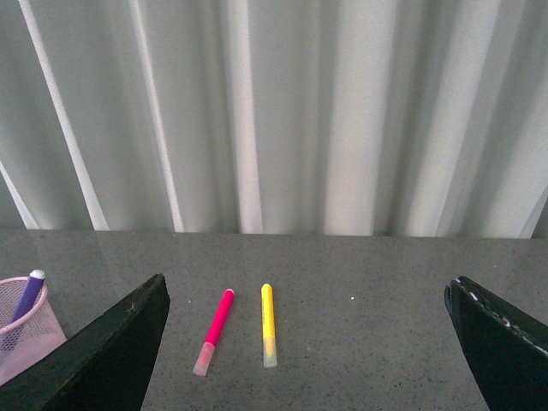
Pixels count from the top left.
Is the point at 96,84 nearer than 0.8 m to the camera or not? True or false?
True.

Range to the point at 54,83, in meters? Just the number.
0.513

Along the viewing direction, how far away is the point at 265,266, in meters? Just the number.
0.569

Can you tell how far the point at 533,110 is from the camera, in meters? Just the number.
0.529

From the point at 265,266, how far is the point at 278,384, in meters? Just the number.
0.213

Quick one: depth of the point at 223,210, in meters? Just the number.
0.697

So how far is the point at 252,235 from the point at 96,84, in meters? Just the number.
0.368

